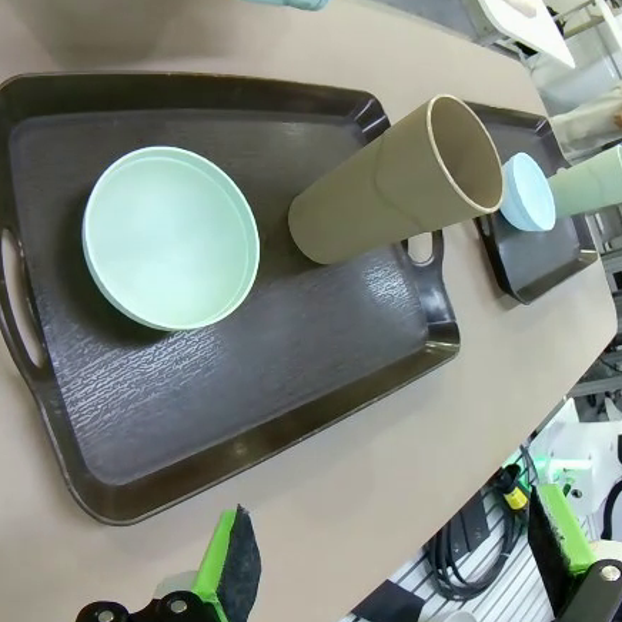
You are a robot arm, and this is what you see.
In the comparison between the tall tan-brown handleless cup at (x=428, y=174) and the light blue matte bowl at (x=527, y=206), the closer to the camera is the tall tan-brown handleless cup.
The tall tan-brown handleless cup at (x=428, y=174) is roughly 8 cm across.
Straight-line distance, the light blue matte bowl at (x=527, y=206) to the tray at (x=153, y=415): 56 cm.
